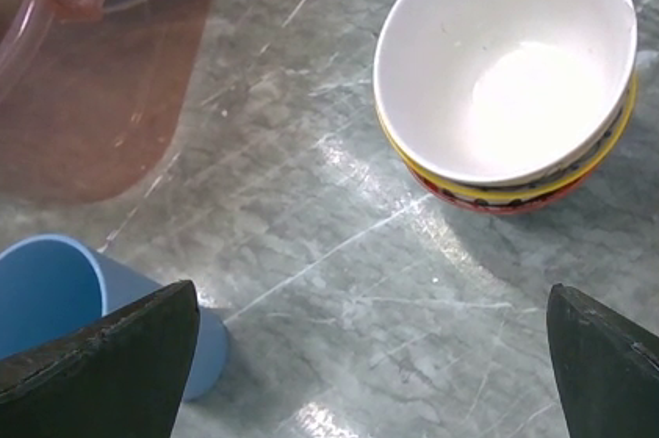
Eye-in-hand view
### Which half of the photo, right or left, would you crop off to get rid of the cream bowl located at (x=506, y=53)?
right

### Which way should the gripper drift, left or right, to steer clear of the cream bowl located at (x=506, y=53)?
left

